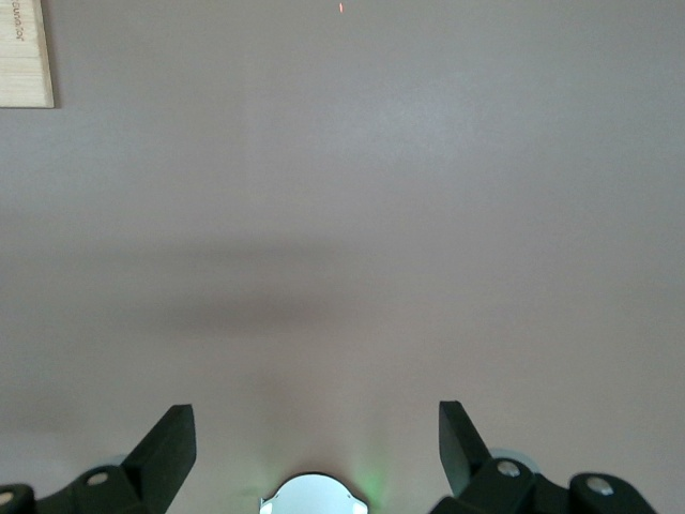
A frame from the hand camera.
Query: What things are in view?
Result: A light wooden piece, two black gripper fingers, a white rounded object and a grey surface.
Query: How far does the camera sit from the surface at (182, 371)?
Result: 67.6cm
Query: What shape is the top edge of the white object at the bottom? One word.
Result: Curved
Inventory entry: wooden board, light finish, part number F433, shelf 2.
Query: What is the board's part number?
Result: The board's part number is F433.
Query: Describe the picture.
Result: Two black gripper fingers and a white rounded object are at the bottom of a plain grey surface, with the corner of a light wooden piece at the top left.
Query: At what distance from the camera does the board at (23, 54) appear?
Result: 57.8cm
Query: How distant is the surface at (128, 437) from the board at (23, 54)?
Result: 61.2cm
